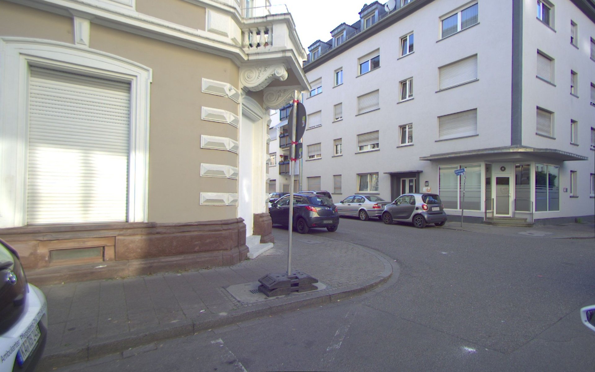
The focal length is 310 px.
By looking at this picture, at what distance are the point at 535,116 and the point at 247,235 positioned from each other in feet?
52.8

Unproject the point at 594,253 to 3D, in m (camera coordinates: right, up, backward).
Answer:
(7.47, -1.58, -7.72)

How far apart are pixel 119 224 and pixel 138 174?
2.88 feet

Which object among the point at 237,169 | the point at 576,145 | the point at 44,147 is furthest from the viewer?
the point at 576,145

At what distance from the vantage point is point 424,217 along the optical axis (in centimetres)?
1354

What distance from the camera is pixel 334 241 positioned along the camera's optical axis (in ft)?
30.5

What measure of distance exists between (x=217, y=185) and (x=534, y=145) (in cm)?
1421

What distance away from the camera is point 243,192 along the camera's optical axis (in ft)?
25.5

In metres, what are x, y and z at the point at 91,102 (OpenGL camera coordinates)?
(-3.59, 1.41, -5.26)

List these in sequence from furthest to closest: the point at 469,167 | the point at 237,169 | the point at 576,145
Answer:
the point at 576,145, the point at 469,167, the point at 237,169

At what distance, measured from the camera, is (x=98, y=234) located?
16.4 ft

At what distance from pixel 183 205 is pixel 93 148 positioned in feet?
5.70

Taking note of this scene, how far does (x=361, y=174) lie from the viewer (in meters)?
22.6

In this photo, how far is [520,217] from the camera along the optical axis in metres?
14.9

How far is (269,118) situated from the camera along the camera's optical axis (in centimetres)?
883

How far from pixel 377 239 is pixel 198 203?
20.1 ft

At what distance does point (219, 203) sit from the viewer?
20.3 feet

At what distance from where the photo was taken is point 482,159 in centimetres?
1535

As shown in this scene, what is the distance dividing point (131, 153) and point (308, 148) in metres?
23.0

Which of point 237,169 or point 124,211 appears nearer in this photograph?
point 124,211

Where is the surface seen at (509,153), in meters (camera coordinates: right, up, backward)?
(9.73, 1.55, -14.17)

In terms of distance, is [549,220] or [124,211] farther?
[549,220]

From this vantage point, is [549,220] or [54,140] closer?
[54,140]
